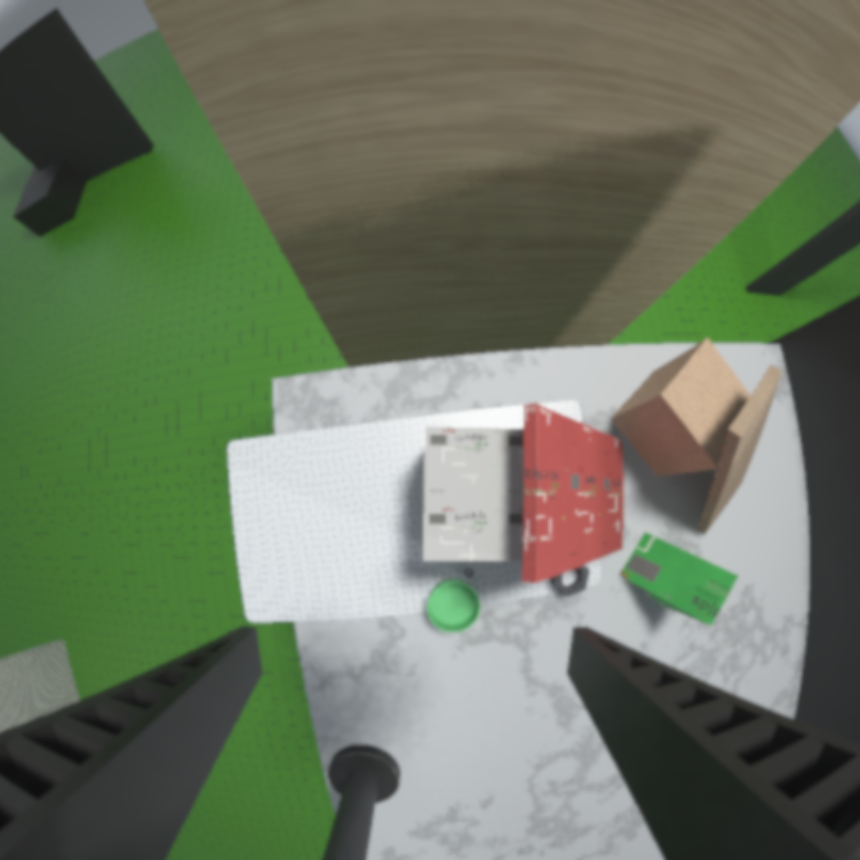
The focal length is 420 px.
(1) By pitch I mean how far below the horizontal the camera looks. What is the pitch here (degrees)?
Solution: 80 degrees
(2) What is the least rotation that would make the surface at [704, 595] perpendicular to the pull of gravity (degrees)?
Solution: 54 degrees
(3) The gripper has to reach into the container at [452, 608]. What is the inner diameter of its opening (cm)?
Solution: 5.3 centimeters
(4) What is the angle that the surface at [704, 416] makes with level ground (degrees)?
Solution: 0 degrees
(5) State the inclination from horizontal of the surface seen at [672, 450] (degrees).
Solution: 90 degrees
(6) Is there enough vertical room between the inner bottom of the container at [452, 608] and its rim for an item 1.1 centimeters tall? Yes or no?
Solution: yes
